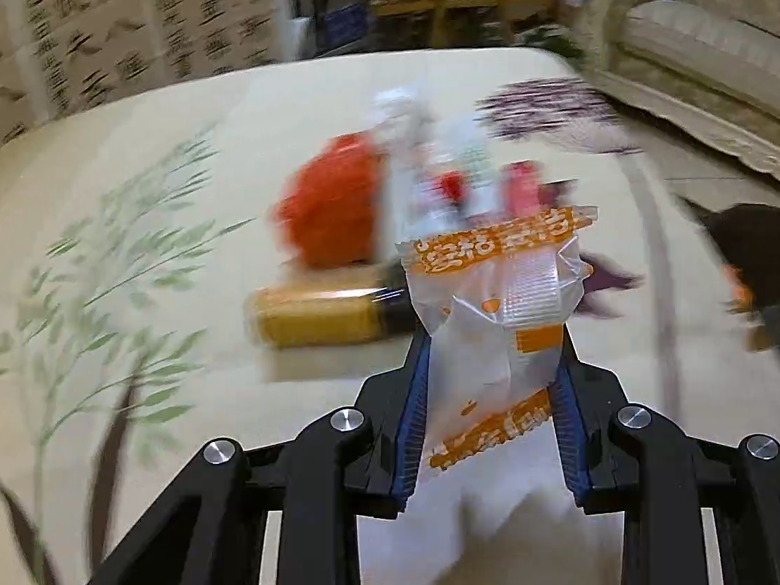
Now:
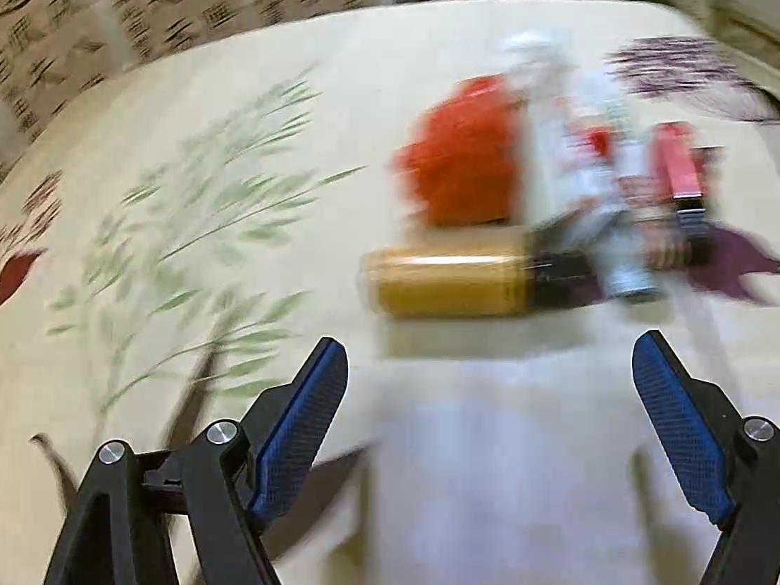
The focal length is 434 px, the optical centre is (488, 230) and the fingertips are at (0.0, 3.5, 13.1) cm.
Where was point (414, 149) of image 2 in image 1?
[288, 202]
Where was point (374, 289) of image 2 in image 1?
[260, 324]
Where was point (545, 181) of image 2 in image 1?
[399, 224]
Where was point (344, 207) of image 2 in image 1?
[234, 255]
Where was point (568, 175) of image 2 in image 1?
[419, 217]
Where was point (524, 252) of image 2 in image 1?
[379, 286]
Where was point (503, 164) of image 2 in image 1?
[366, 211]
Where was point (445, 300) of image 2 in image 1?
[318, 330]
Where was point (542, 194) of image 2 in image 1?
[397, 235]
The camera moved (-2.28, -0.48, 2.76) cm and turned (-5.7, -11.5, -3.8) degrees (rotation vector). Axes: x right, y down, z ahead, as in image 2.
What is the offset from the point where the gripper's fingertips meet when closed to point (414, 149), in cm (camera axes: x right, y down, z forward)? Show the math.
Match in image 1: (288, 202)
Lens distortion: too large to triangulate
Depth by eye ≈ 16.7 cm
Right of the camera = (x - centre x) * depth / focal length = (414 - 488) * 16.7 / 434 = -2.8 cm
Down from the camera = (y - centre y) * depth / focal length = (149 - 230) * 16.7 / 434 = -3.1 cm
Offset = (right, down, depth) - fingertips = (-2.8, -3.1, 16.7) - (0.0, 3.5, 13.1) = (-2.8, -6.6, 3.6) cm
Would closing now pinch that exact spot? no
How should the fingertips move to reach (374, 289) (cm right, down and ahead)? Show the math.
Match in image 1: (260, 324)
Lens distortion: too large to triangulate
Depth by eye ≈ 14.4 cm
Right of the camera = (x - centre x) * depth / focal length = (374 - 488) * 14.4 / 434 = -3.8 cm
Down from the camera = (y - centre y) * depth / focal length = (289 - 230) * 14.4 / 434 = 2.0 cm
Offset = (right, down, depth) - fingertips = (-3.8, 2.0, 14.4) - (0.0, 3.5, 13.1) = (-3.8, -1.5, 1.3) cm
Would closing now pinch that exact spot? no
